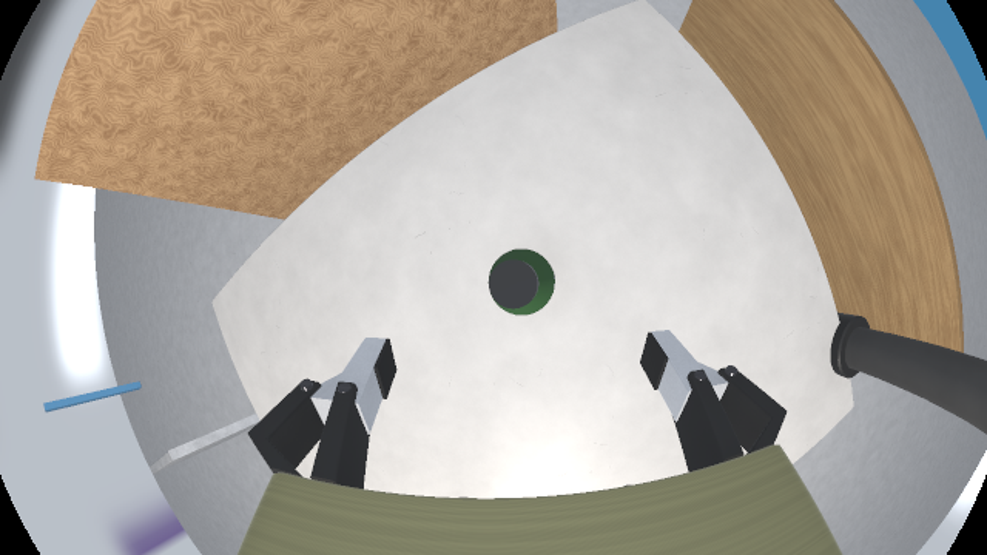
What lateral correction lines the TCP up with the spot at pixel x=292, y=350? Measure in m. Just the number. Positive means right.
-0.313
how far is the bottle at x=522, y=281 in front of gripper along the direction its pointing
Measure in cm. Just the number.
7.7
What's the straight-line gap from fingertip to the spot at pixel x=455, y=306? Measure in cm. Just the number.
25.4
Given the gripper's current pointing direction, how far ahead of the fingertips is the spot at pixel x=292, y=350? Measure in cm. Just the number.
23.7
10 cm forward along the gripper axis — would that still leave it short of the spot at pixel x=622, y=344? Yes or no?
yes
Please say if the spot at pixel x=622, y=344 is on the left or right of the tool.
right
